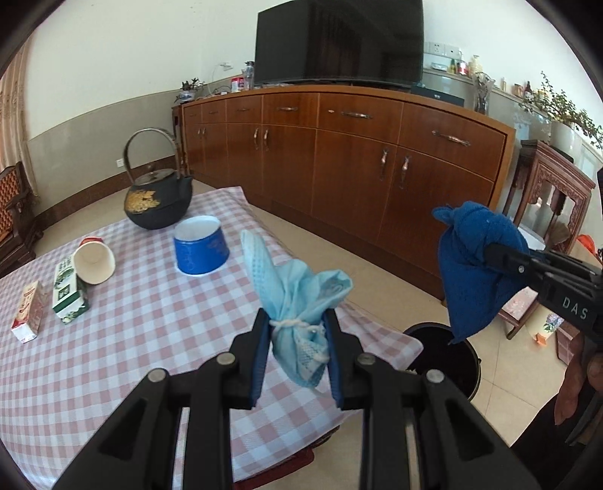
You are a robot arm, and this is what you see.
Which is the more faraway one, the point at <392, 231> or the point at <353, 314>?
point at <392, 231>
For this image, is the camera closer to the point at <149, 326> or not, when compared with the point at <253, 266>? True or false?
false
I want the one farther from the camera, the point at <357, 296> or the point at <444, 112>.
point at <357, 296>
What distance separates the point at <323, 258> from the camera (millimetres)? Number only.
1078
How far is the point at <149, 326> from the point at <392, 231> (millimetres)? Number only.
908
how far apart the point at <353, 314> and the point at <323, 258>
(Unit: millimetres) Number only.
813
